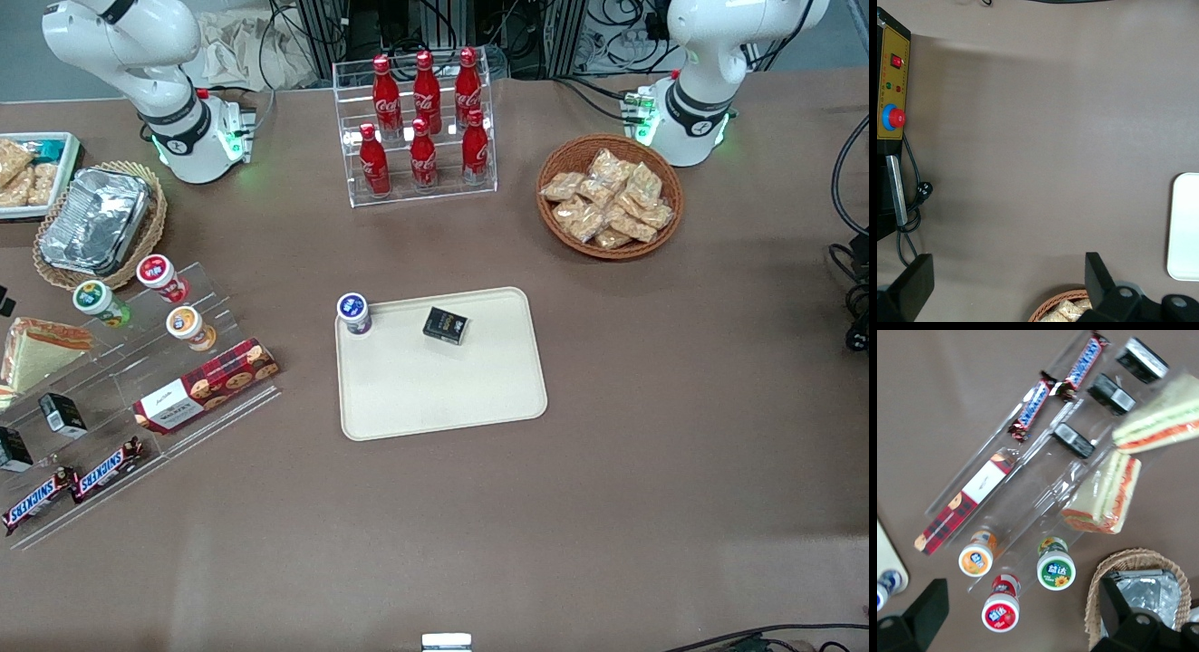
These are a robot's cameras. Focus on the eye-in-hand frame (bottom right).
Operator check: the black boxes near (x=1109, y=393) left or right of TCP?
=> Right.
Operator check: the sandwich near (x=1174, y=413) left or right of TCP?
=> Right.
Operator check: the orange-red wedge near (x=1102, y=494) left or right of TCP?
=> Right.
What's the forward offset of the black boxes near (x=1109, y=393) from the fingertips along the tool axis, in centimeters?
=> 28 cm.
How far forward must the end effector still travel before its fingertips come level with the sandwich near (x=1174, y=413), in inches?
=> 8 in.
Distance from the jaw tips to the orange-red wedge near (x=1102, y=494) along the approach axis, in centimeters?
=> 20 cm.
